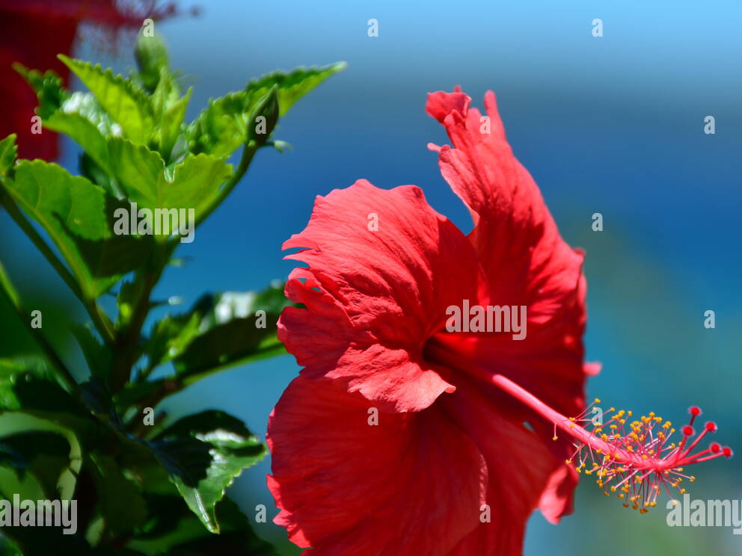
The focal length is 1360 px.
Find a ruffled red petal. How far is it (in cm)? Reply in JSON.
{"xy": [405, 492], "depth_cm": 33.3}
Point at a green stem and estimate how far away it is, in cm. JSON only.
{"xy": [156, 274], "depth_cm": 33.6}
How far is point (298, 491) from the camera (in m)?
0.319
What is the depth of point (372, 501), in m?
0.328
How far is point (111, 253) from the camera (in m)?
0.329
